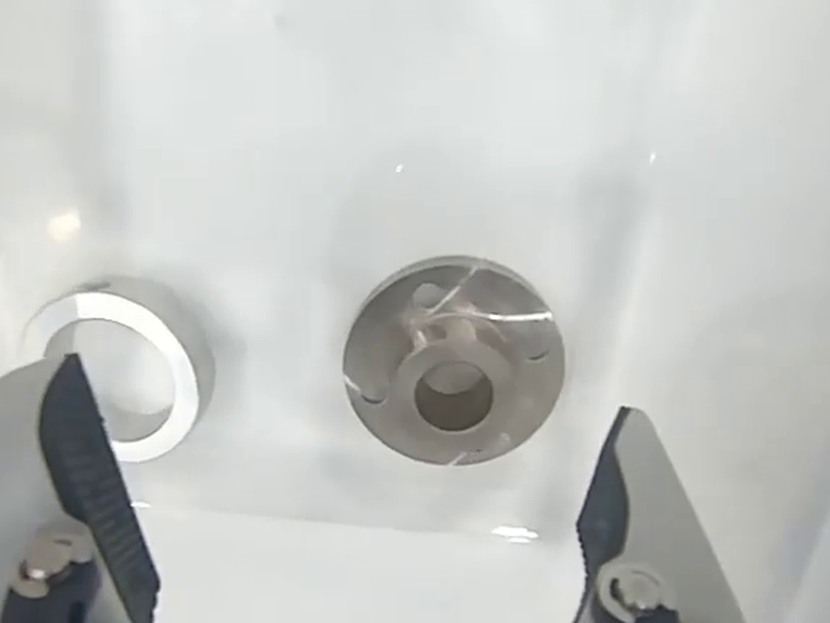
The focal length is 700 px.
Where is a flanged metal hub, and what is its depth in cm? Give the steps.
Position in the image: (450, 383)
Endpoints: (377, 438), (529, 287)
Apparent size = √((529 − 377)² + (438 − 287)²) = 214 px
Real size ≈ 5.5 cm
Distance = focal length × real size ÷ apparent size = 700 × 5.5 ÷ 214 = 18.0 cm
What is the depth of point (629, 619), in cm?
8.7
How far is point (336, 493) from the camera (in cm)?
20.8
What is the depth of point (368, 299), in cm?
17.7
